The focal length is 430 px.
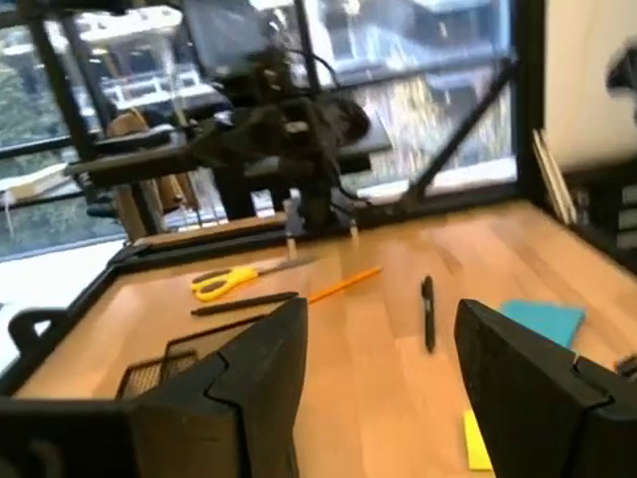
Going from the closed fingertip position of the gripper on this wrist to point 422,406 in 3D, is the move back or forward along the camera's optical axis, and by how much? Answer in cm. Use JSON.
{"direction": "forward", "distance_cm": 25.0}

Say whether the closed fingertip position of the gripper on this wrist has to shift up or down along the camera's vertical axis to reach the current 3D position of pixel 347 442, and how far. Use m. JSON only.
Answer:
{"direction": "down", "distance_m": 0.143}

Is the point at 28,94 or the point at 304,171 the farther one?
the point at 28,94

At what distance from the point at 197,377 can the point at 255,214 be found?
1047 millimetres

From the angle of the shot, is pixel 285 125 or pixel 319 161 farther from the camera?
pixel 319 161

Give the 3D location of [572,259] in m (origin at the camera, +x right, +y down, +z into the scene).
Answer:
(0.318, 0.026, 0.515)

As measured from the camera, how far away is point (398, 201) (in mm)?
725

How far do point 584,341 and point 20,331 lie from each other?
70.3cm

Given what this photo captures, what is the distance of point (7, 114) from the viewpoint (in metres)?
3.030

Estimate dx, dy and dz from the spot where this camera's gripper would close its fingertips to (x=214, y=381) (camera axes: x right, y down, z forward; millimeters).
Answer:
(-33, 1, -43)

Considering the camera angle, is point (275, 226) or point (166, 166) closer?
point (275, 226)

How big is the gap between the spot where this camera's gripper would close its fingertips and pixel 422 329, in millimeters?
366

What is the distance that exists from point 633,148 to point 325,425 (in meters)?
0.697

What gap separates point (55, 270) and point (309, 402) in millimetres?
3455

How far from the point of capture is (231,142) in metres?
0.523

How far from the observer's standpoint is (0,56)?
9.679 feet

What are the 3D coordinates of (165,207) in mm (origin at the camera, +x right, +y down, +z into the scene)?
(-944, -193, 2725)

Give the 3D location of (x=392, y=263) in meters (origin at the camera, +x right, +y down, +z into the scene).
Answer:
(0.105, 0.035, 0.604)

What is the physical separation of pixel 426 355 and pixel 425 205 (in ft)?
1.188

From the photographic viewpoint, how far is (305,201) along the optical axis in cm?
72.4

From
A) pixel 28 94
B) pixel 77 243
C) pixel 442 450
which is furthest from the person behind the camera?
pixel 77 243

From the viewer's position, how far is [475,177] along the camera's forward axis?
0.758 metres

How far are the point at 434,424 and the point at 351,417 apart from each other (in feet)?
0.233

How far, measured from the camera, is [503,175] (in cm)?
74.8

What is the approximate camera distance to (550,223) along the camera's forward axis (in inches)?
24.37

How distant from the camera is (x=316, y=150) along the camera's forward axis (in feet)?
1.798

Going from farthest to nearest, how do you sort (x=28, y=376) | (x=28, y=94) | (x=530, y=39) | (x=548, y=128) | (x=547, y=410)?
(x=28, y=94)
(x=548, y=128)
(x=530, y=39)
(x=28, y=376)
(x=547, y=410)
